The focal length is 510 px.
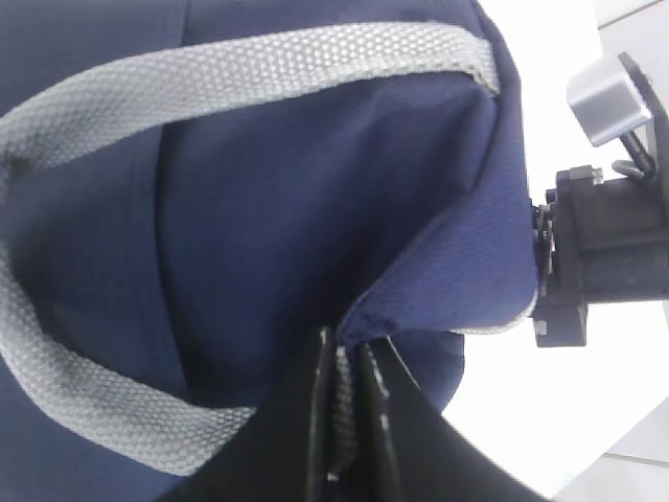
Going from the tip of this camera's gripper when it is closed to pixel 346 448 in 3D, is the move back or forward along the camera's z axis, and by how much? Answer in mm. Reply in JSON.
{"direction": "back", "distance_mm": 23}

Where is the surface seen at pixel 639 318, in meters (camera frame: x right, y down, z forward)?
(0.410, 0.114, 0.699)

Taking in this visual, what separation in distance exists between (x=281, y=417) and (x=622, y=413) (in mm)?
687

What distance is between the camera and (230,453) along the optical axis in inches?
2.80

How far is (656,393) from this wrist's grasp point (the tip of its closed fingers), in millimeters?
750

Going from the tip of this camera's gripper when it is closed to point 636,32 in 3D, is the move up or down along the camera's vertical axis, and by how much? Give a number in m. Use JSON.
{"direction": "up", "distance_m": 0.344}

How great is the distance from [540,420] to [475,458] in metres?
0.515

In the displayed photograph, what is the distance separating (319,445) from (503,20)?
0.602 m

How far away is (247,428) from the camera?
0.257 feet

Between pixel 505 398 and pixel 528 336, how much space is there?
7.4cm

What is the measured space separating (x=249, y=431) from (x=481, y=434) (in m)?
0.439

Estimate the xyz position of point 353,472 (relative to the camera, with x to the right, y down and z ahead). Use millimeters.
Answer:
(4, 44, 96)

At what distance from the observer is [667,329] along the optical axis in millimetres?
755

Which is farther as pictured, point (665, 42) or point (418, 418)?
point (665, 42)

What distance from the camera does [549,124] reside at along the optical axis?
0.617 meters

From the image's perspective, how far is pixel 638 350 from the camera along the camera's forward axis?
2.245 feet

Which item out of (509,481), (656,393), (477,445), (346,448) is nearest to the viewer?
(509,481)

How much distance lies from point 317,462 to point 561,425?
1.831 ft

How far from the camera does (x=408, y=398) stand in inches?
3.41

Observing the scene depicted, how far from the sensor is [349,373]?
10.3cm

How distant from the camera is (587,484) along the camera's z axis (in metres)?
0.784

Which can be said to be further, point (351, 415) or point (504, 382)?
point (504, 382)

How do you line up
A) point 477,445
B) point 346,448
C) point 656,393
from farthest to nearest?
point 656,393
point 477,445
point 346,448

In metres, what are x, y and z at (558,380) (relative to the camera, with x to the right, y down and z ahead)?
(0.239, 0.156, 0.554)

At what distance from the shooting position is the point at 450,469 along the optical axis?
0.220 ft

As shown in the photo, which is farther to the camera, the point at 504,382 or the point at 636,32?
the point at 636,32

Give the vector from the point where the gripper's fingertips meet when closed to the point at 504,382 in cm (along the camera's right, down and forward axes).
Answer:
(15.9, 10.6, 37.4)
